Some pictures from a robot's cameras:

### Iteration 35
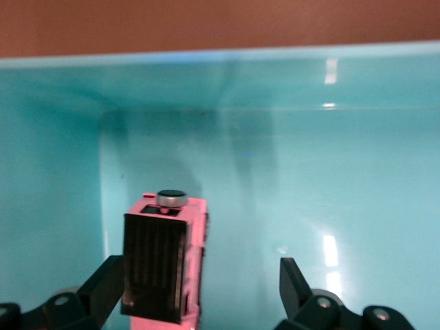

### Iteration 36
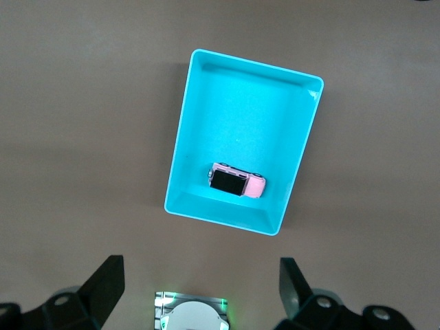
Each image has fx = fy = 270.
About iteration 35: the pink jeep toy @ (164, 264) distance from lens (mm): 155
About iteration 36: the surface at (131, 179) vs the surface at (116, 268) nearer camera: surface at (116, 268)
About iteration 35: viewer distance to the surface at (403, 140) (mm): 174
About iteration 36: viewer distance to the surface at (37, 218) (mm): 661
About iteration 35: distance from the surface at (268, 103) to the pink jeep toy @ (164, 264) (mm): 120
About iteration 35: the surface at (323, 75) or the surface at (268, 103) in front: surface at (323, 75)
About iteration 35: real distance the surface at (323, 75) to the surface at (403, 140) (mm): 88
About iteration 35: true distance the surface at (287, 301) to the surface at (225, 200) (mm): 81
